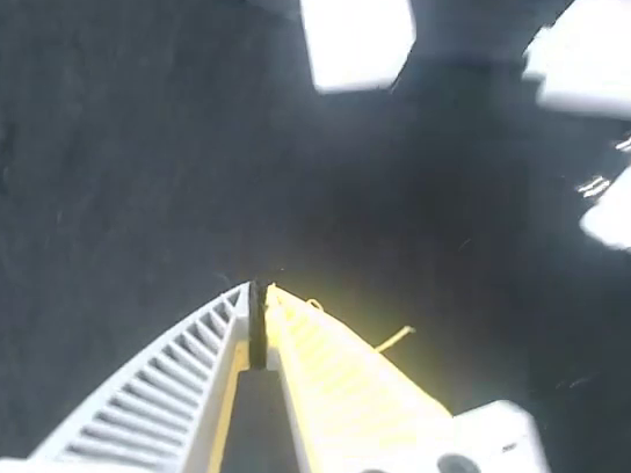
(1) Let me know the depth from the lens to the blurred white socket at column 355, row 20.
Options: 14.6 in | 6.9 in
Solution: 6.9 in
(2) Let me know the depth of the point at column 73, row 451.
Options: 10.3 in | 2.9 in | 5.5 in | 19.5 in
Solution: 2.9 in
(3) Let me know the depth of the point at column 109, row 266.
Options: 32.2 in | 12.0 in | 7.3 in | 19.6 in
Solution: 7.3 in
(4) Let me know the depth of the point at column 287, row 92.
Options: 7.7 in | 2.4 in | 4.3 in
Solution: 7.7 in
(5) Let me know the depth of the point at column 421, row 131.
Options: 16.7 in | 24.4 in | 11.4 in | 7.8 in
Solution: 7.8 in
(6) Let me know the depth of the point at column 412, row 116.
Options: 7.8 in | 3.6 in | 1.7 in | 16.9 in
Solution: 7.8 in
